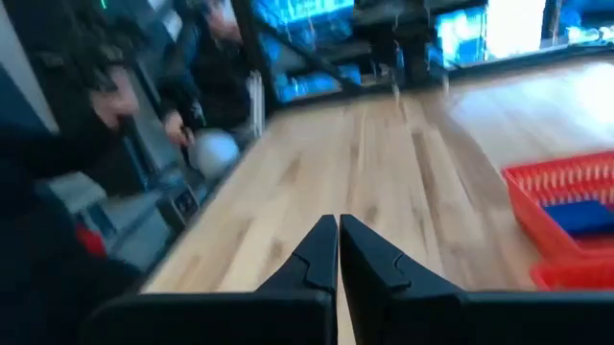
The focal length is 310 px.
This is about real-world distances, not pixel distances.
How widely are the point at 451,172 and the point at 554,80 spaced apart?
0.359 meters

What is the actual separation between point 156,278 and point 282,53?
0.572 metres

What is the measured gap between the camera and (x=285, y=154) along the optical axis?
54.2 centimetres

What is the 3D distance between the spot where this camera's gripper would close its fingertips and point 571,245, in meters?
0.184

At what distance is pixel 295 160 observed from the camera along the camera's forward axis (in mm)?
515

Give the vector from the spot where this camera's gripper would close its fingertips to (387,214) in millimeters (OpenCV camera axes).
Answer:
(72, 27, 237)

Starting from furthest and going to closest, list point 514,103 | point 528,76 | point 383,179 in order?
point 528,76 > point 514,103 > point 383,179

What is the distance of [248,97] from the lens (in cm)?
72.4

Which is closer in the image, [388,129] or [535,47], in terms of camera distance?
[388,129]

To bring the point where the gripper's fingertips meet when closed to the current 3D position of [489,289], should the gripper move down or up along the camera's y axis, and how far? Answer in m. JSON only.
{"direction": "down", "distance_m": 0.073}

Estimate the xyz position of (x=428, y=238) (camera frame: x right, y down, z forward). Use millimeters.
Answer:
(111, 63, 300)

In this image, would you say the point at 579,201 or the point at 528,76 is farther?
the point at 528,76

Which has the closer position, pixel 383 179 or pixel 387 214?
pixel 387 214

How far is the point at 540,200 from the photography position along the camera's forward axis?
292 mm

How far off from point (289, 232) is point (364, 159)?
172 millimetres

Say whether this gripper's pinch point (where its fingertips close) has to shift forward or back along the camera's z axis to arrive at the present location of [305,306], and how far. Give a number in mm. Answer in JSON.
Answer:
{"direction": "back", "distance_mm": 74}

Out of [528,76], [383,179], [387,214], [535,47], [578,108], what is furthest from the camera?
[535,47]

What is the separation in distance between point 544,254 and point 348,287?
0.246 m

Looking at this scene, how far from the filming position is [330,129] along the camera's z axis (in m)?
0.590

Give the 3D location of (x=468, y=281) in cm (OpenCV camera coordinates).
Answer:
(12.6, 8.8, 25.0)

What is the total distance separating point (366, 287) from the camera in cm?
7.1

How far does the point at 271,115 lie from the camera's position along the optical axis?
747 millimetres

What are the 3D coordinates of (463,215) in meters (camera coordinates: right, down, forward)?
(0.154, 0.043, 0.317)

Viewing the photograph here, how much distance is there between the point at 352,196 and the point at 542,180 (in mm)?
195

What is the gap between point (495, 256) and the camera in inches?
10.39

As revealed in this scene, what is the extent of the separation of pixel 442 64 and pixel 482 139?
1.048 ft

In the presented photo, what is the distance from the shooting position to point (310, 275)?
6.4 cm
